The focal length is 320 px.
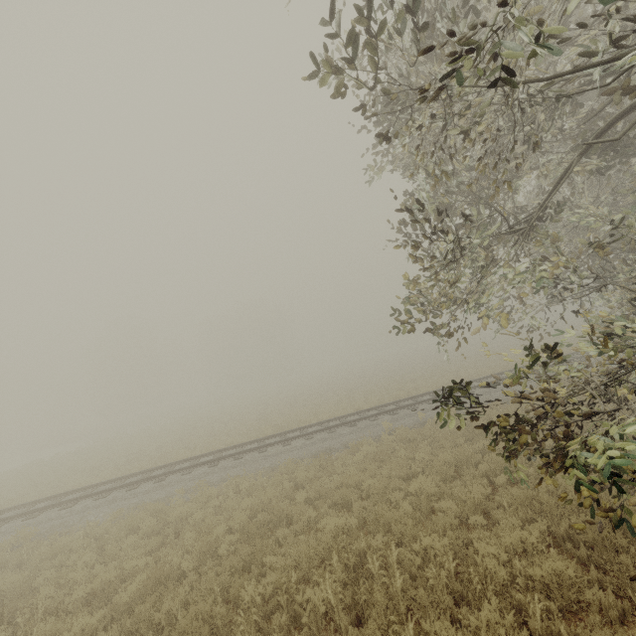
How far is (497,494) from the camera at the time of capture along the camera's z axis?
25.3 ft

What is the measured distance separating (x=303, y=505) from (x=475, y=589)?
4753 mm

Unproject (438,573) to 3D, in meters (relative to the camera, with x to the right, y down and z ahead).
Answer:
(1.91, 4.05, 5.04)

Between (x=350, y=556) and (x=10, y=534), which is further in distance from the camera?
(x=10, y=534)

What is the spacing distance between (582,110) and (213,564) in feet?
42.9

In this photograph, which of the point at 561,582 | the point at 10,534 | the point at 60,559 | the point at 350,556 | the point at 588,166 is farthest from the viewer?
the point at 10,534

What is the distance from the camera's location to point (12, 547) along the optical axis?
1049 centimetres

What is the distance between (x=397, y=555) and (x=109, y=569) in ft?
23.7

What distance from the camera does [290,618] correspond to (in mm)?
5281

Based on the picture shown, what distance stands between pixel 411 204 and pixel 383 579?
7344 millimetres

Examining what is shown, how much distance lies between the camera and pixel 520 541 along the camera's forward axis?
18.4 feet

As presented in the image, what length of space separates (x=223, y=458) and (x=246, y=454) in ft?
3.42

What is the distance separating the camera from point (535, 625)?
4234 millimetres

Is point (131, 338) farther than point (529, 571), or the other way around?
point (131, 338)

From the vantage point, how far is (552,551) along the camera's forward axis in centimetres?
529

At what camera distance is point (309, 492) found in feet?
32.1

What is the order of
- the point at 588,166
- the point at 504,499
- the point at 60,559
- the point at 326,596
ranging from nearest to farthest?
the point at 326,596 → the point at 588,166 → the point at 504,499 → the point at 60,559

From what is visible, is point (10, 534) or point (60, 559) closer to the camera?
point (60, 559)

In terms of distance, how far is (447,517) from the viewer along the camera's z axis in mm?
6594

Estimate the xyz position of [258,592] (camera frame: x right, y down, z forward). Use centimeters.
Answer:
(-113, 525, 607)
